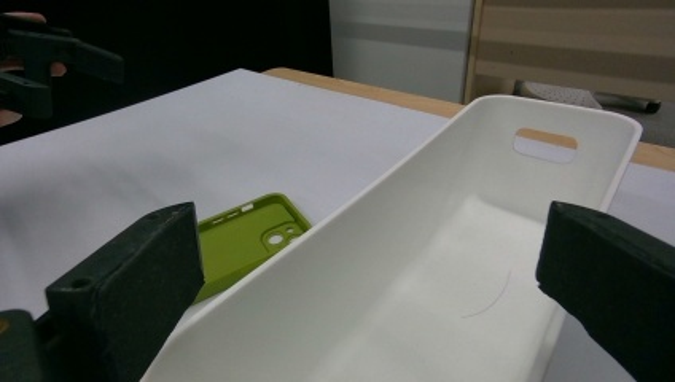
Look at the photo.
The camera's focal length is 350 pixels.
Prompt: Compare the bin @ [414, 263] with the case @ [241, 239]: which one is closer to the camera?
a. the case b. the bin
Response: b

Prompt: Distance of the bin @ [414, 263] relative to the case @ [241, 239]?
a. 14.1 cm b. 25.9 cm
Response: a

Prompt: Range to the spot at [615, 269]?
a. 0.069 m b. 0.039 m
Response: a

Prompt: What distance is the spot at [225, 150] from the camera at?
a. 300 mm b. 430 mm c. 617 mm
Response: b

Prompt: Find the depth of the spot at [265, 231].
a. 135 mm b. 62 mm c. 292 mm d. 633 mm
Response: c

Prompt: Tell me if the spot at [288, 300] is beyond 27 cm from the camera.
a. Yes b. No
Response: b

